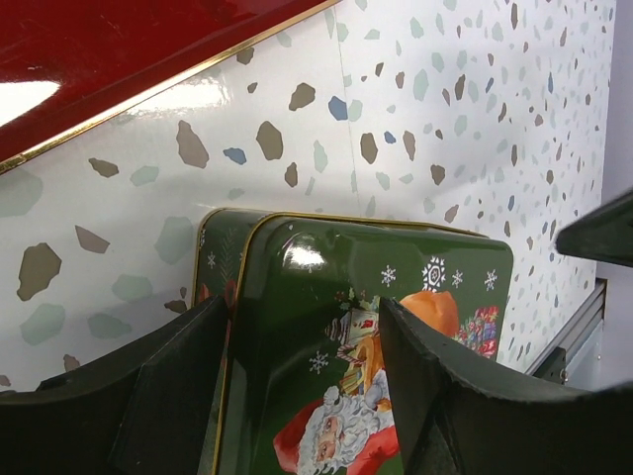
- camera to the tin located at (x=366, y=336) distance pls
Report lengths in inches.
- Roughly 6.3 inches from the viewpoint.
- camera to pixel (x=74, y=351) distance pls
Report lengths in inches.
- Roughly 5.8 inches from the viewpoint.
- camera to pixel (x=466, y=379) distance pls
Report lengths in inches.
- Roughly 2.9 inches from the viewpoint.
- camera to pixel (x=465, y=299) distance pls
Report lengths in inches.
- Roughly 7.9 inches from the viewpoint.
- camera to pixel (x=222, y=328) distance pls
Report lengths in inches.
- Roughly 5.5 inches from the viewpoint.
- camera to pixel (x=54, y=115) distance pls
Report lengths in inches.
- Roughly 5.1 inches from the viewpoint.
